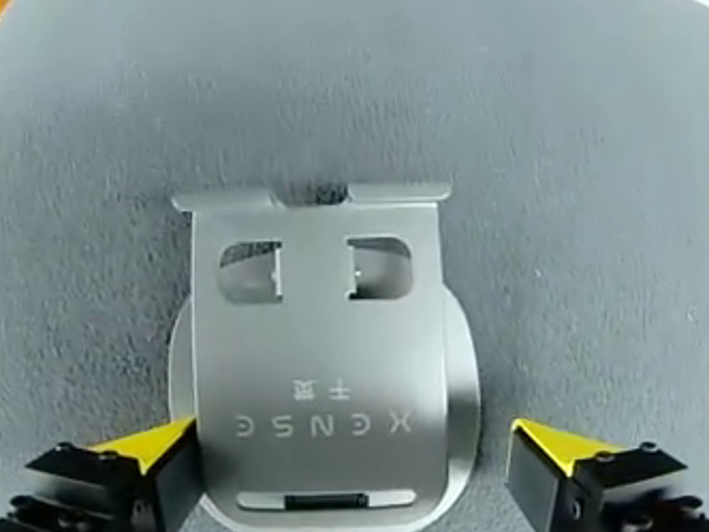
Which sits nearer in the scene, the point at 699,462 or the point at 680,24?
the point at 699,462

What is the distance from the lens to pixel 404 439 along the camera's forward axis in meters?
0.097

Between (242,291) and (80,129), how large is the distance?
0.263 ft

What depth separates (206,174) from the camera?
0.395ft

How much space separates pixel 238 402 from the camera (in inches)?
3.84

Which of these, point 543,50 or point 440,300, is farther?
point 543,50

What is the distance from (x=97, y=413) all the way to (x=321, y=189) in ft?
0.303

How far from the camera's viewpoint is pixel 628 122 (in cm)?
12.7

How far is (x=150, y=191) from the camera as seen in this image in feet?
0.393

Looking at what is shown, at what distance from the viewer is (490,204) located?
12.2cm

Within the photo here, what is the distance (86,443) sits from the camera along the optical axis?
110 millimetres

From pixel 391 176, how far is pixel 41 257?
110mm

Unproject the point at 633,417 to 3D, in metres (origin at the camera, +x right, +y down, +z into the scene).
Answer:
(0.087, 0.047, 0.116)

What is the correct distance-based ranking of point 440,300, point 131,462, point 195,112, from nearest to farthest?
point 131,462
point 440,300
point 195,112

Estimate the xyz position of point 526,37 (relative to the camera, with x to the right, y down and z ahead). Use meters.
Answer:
(0.057, -0.076, 0.129)

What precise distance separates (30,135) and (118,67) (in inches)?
1.53

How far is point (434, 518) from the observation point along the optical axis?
0.362ft

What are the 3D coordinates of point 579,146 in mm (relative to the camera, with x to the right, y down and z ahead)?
(70, -37, 125)

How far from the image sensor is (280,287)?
10.2 cm

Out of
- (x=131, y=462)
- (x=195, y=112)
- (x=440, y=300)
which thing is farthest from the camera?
(x=195, y=112)

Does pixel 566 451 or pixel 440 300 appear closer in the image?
pixel 566 451

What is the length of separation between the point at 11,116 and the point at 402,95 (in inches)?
5.41

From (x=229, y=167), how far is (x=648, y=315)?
134 millimetres
